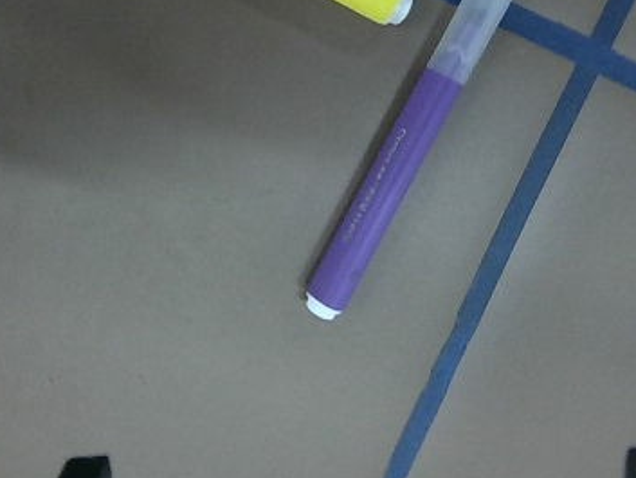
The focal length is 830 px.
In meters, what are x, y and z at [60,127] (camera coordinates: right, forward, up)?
(-0.081, 0.259, 0.035)

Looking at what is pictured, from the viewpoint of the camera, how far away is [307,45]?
265mm

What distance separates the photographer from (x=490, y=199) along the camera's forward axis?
291 millimetres

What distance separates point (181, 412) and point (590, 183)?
16.4 cm

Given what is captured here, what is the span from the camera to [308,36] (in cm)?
26.4

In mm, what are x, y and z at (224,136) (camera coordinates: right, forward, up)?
(-31, 269, 33)

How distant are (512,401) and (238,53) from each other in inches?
6.40

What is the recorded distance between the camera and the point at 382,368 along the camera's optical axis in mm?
303

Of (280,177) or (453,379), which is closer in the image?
(280,177)

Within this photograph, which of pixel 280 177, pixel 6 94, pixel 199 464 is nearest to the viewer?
pixel 6 94

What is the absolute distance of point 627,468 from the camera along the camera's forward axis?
0.15 meters

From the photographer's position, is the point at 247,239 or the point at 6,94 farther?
the point at 247,239

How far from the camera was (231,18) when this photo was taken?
25.8cm

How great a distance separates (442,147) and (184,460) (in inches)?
5.60

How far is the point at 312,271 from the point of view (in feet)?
0.95

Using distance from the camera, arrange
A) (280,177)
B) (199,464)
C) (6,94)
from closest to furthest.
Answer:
(6,94), (280,177), (199,464)

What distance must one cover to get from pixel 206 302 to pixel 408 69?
10.4 centimetres

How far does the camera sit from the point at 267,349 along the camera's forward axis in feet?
0.96

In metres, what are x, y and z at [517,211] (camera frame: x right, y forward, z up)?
(0.070, 0.295, 0.010)

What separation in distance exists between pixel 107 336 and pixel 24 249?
0.132 ft

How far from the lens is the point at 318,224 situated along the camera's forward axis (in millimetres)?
284

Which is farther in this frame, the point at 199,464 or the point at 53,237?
the point at 199,464

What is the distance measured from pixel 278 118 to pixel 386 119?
0.120 feet
